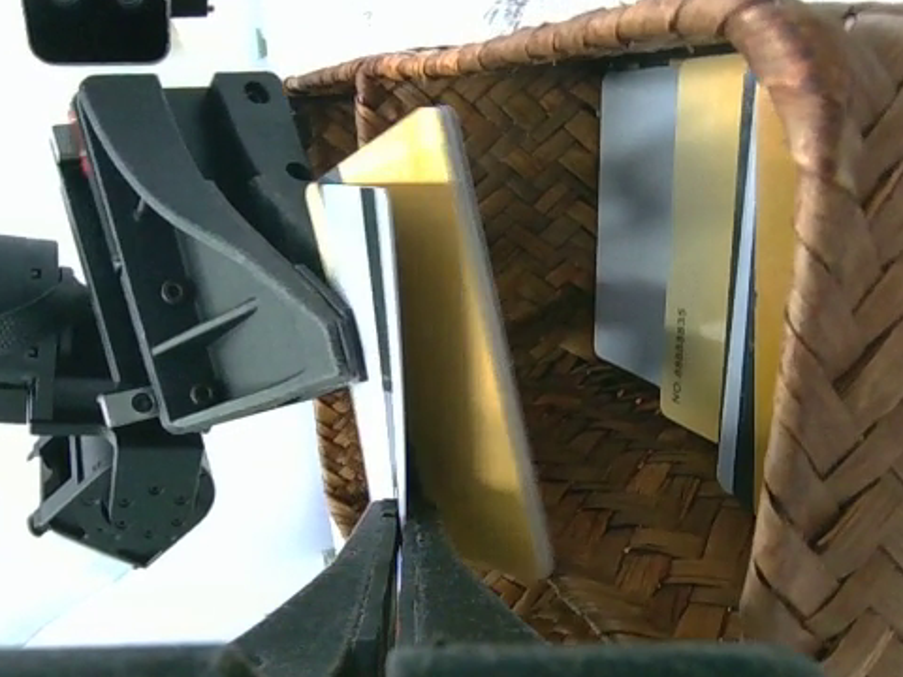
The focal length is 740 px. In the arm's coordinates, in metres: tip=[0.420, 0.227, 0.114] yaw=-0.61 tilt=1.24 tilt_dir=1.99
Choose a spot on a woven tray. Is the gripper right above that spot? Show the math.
Woven tray: pixel (887, 557)
Going straight down, the gripper lands at: (607, 474)
Offset right in the picture ≈ 0.073 m
Offset up in the picture ≈ 0.022 m, ignoring height (the point only appears below the landing spot because of the viewpoint)
Picture right, in the arm's axes = (cos(yaw), sin(yaw)) = (cos(-0.61), sin(-0.61)) = (0.820, -0.573)
Picture up, in the arm's axes = (-sin(yaw), cos(yaw)) = (0.573, 0.820)
Move = offset right × picture right + offset up × picture up = 0.073 × (0.820, -0.573) + 0.022 × (0.573, 0.820) = (0.072, -0.024) m
New position = tip + move = (0.420, 0.227) + (0.072, -0.024) = (0.492, 0.203) m
Length of the move = √(0.072² + (-0.024)²) = 0.076 m
Lined up (within 0.02 m)? 0.076 ≥ 0.02, so no
